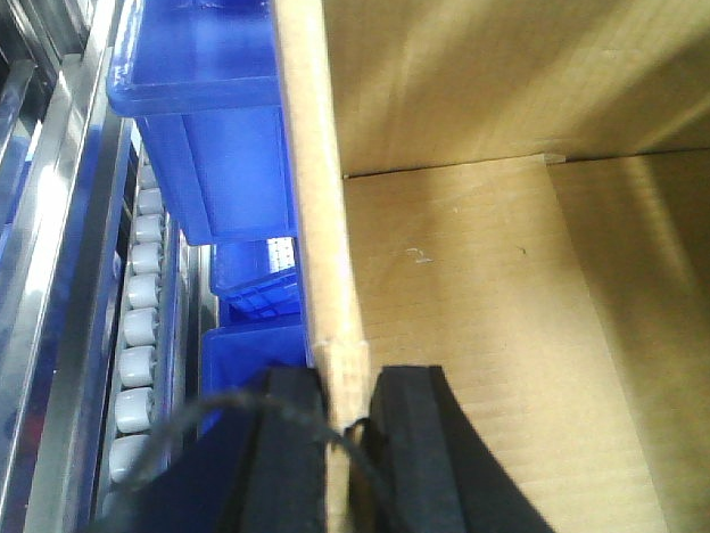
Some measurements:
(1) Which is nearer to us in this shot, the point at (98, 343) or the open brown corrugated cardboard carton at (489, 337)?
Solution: the open brown corrugated cardboard carton at (489, 337)
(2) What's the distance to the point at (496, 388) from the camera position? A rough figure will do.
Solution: roughly 0.29 metres
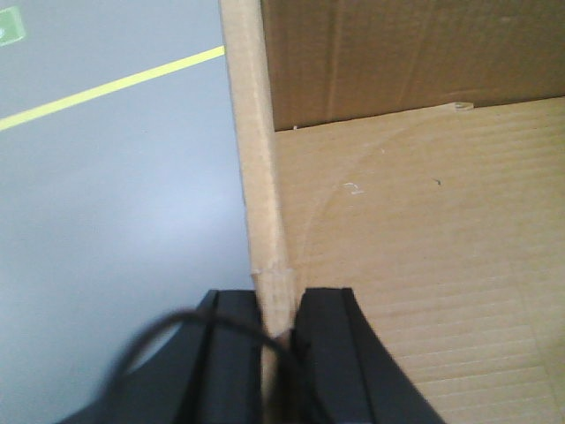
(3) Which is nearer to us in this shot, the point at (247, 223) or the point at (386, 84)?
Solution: the point at (247, 223)
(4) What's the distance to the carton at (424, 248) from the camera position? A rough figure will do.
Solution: roughly 0.31 metres
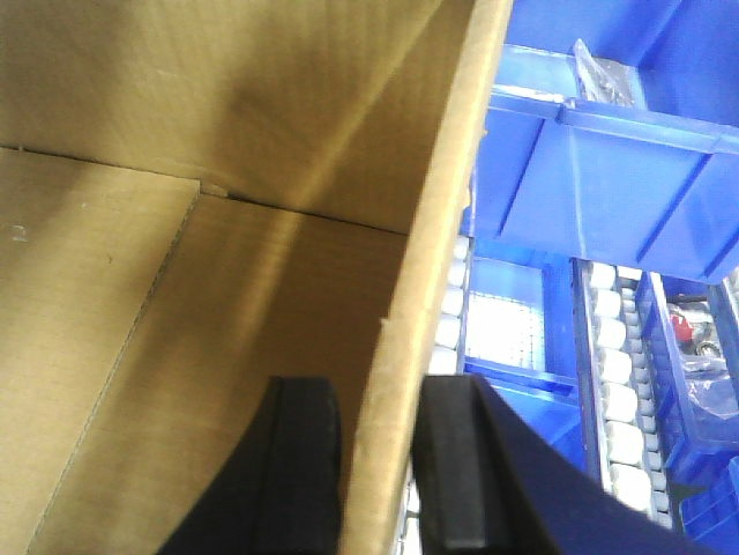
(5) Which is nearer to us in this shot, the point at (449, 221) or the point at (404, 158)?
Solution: the point at (449, 221)
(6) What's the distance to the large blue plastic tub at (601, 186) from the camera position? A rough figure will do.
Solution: roughly 0.49 metres
